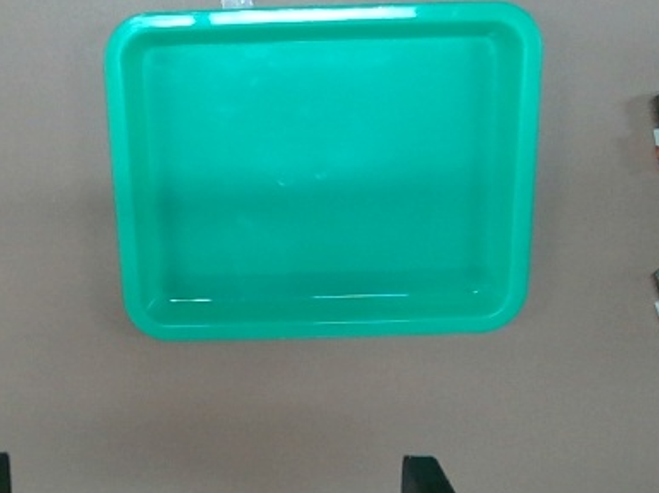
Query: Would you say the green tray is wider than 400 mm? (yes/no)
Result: No.
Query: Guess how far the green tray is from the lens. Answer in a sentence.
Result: It's 545 mm away.
